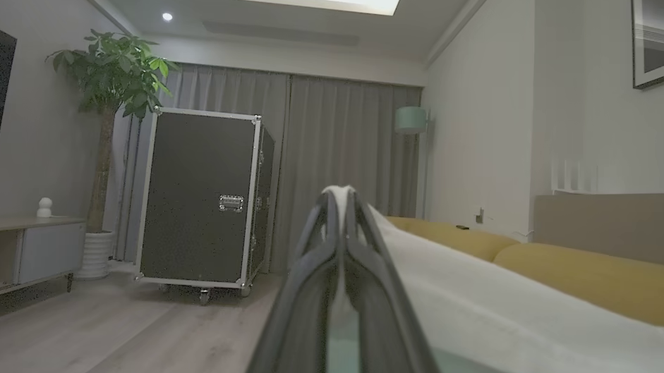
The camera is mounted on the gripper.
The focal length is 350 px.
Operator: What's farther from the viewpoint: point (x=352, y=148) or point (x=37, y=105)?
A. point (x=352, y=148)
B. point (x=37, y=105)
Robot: A
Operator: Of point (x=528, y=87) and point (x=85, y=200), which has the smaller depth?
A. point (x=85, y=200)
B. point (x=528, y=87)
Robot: B
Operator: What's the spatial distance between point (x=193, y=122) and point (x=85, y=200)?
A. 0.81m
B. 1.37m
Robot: B
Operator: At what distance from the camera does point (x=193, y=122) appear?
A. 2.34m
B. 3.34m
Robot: A
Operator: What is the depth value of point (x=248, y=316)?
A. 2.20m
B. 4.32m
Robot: A
